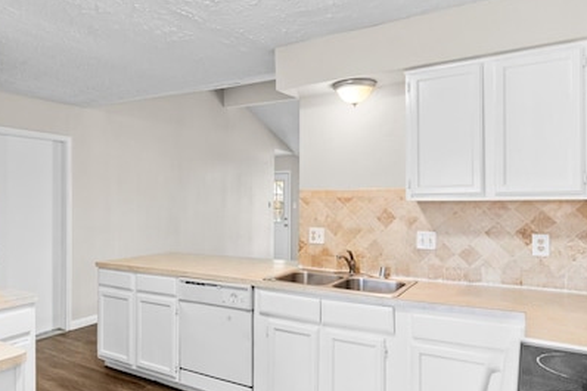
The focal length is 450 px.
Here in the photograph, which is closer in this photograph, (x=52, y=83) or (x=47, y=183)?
(x=52, y=83)

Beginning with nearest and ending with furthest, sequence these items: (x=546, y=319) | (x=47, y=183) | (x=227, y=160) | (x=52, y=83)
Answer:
(x=546, y=319), (x=52, y=83), (x=47, y=183), (x=227, y=160)

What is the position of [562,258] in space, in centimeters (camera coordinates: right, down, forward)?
(145, 35, 266)

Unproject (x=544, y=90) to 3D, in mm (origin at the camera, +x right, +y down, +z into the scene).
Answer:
(1249, -530, 2436)

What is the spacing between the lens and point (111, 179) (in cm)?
501

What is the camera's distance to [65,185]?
14.8 feet

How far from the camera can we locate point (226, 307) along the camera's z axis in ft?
9.61

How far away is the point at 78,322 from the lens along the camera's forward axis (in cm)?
464

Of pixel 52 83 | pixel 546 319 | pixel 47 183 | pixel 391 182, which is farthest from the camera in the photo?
pixel 47 183

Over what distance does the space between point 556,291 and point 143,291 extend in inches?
103

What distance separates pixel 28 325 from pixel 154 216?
348 centimetres

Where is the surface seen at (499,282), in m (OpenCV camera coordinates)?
(1.18, 0.51, 2.79)

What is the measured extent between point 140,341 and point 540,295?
2617 mm

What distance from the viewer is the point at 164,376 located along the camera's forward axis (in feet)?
10.6

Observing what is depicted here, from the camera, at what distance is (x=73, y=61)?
3219 millimetres

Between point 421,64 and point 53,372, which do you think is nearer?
point 421,64

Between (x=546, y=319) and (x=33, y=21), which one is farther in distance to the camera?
(x=33, y=21)

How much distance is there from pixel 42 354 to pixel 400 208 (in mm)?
3293

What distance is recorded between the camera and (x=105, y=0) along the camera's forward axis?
2291mm

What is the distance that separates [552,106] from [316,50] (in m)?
1.39

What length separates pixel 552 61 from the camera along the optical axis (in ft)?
7.96

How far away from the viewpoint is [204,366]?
3029 mm

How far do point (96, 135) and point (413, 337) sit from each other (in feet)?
13.1
